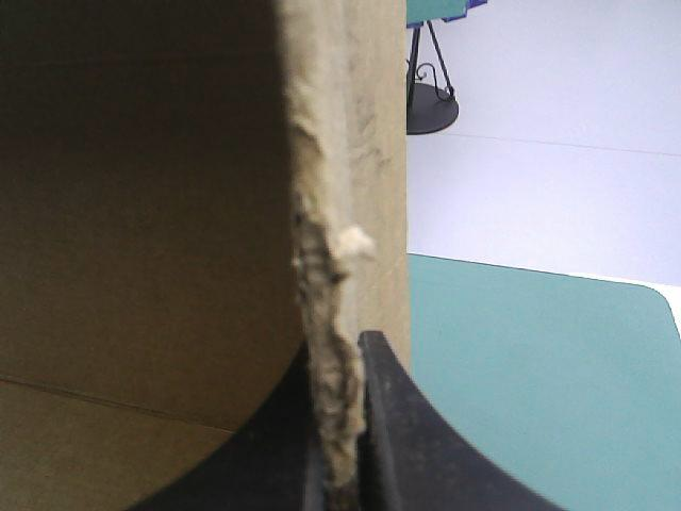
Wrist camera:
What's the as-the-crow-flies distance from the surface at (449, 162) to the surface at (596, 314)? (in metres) Somewhere around 1.77 metres.
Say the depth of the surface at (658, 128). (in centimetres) The camera is 263 centimetres from the surface at (658, 128).
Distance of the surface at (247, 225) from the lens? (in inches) It's about 7 inches away.
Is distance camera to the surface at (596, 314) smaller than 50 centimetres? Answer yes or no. no
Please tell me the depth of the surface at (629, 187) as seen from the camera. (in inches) I'd say 91 inches.
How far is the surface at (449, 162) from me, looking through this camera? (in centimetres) Estimated at 243 centimetres.
